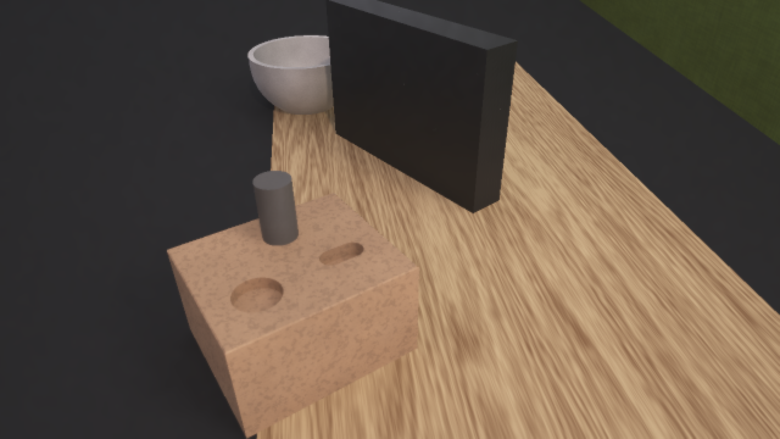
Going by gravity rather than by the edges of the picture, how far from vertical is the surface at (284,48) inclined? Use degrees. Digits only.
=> 3
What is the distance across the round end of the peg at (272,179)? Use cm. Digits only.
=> 1.5
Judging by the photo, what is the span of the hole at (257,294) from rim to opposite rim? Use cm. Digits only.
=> 1.9
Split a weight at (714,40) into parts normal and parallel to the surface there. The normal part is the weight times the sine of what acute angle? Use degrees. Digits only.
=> 0
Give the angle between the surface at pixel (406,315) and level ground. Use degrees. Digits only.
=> 90
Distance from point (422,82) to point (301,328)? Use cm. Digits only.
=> 17.5
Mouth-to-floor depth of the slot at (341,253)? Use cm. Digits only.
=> 0.6
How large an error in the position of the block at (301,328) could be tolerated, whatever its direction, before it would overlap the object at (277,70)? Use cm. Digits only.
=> 17.6
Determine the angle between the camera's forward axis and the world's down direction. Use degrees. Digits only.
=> 56
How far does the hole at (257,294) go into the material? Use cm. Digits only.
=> 0.5
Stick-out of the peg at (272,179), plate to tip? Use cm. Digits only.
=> 2.6
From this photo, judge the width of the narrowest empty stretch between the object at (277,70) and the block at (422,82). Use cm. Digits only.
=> 2.1
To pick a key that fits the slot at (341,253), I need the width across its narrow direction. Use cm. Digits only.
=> 1.0
